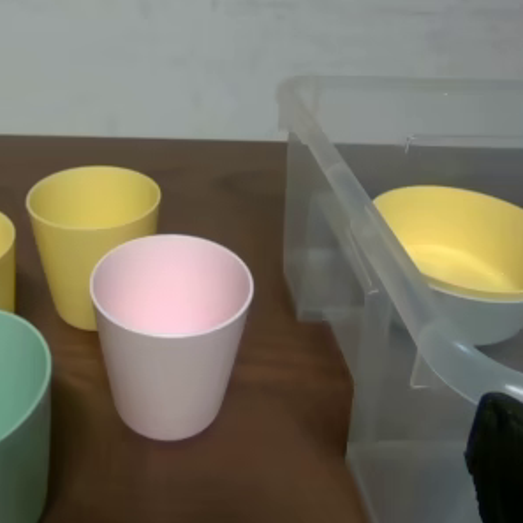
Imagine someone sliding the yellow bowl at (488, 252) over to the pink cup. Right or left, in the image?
left
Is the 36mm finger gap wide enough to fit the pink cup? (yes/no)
No.
